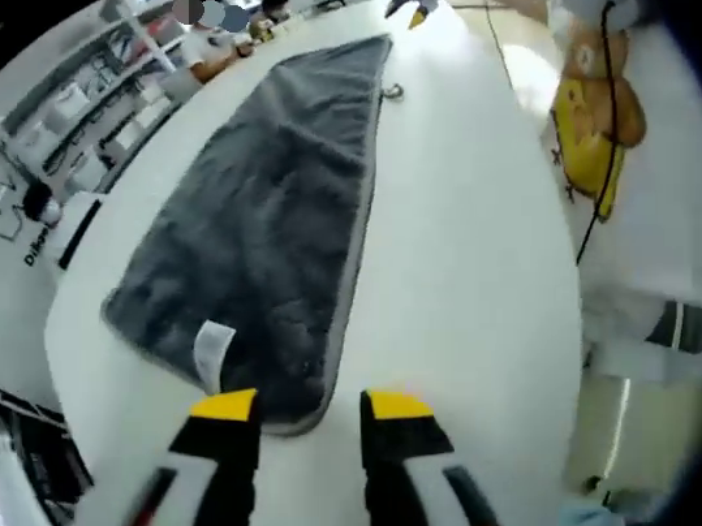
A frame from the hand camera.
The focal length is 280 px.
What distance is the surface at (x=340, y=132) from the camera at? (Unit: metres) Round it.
0.26 m
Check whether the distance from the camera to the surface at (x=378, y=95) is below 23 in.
yep
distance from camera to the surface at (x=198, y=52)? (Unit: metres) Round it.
1.24 m
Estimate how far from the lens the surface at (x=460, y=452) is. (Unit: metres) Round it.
0.10 m
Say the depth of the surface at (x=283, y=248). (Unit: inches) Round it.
8 in
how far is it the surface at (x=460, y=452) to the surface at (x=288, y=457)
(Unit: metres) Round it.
0.09 m
